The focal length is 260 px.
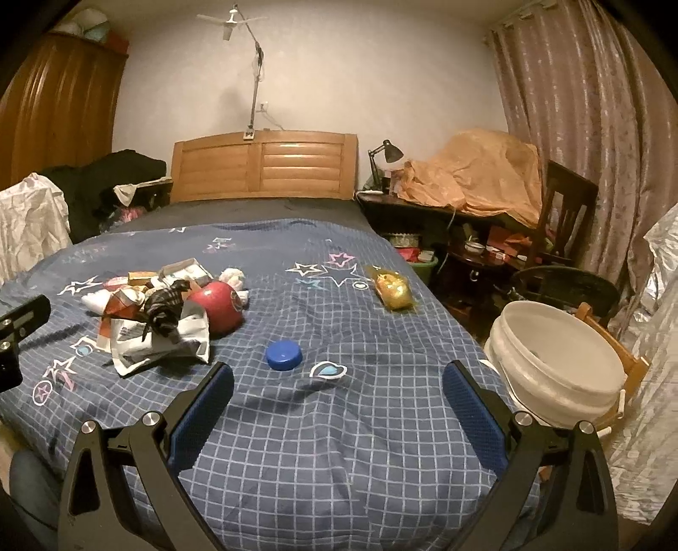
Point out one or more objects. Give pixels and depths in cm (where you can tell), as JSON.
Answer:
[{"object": "chair", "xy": [563, 211]}, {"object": "lamp", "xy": [390, 154], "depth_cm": 150.5}, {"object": "blue cap", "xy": [284, 355], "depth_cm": 27.0}, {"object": "white bucket", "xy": [555, 373], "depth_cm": 20.2}]

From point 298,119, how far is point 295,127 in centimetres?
7.6

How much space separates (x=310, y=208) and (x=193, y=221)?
67.3 centimetres

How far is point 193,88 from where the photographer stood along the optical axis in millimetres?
1435

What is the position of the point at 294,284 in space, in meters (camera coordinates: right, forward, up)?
(-0.080, 0.462, 0.009)

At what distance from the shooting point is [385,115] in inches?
66.58

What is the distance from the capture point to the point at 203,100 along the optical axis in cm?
150.7

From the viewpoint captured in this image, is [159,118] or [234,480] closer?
[234,480]

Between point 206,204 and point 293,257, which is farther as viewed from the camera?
point 206,204

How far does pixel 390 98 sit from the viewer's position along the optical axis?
162.9 cm

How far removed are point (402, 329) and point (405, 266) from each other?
308 mm

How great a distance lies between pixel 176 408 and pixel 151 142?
8.471ft

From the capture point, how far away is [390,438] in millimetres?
185

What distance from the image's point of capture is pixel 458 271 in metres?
1.332

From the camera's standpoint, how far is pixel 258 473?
148 millimetres

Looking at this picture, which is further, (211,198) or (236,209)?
(211,198)

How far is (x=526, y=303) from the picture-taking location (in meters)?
0.379

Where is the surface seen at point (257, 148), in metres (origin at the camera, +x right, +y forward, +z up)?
(-0.620, 1.707, 1.071)
